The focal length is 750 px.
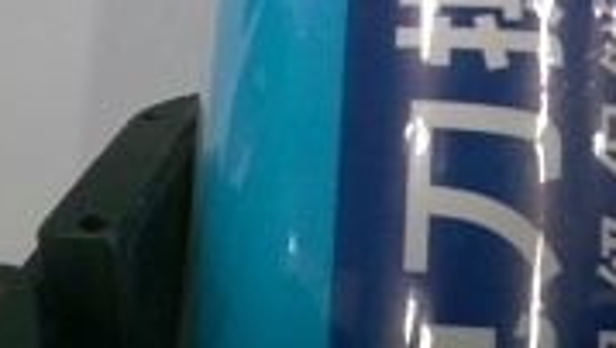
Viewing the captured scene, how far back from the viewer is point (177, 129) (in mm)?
89

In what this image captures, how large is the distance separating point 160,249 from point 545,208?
3.9 cm

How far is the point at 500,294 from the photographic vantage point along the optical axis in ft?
0.20

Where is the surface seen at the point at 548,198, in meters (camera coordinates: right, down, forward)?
(0.021, 0.002, 0.063)

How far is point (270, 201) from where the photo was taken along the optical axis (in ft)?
0.23

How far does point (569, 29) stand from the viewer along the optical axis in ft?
0.21

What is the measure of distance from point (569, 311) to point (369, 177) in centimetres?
2.0

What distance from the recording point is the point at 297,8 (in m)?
0.07

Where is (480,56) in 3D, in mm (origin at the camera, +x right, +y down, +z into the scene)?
(15, -10, 63)

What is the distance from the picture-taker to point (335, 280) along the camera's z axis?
65mm

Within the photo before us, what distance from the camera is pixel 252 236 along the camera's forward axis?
2.77 inches

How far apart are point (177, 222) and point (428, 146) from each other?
32 millimetres

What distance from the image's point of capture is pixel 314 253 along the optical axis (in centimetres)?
6.6

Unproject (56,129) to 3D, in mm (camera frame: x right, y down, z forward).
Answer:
(-47, -9, 145)

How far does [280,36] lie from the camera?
0.07m
